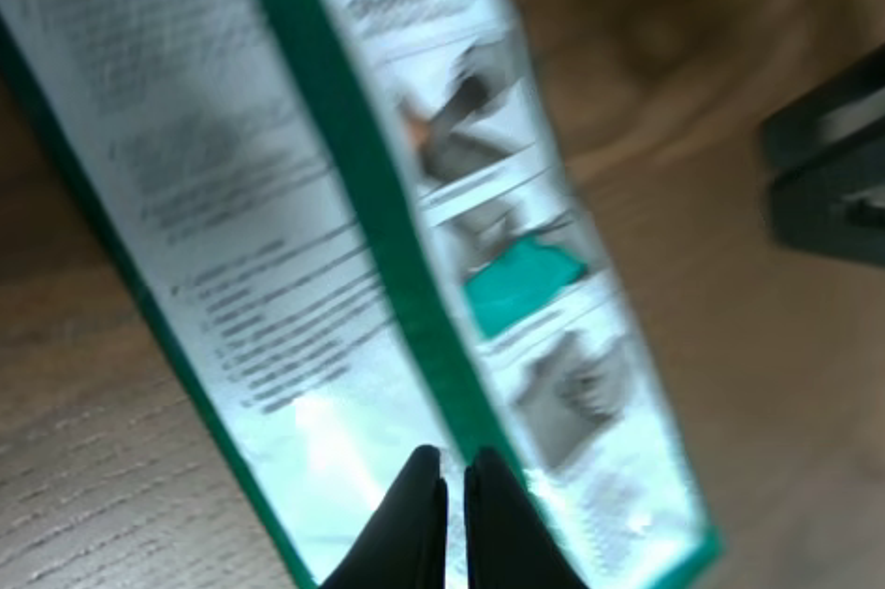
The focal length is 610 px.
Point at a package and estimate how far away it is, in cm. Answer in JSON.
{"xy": [268, 75], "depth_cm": 14.8}
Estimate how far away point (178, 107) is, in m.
0.140
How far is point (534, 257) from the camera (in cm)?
19.1
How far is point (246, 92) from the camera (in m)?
0.146
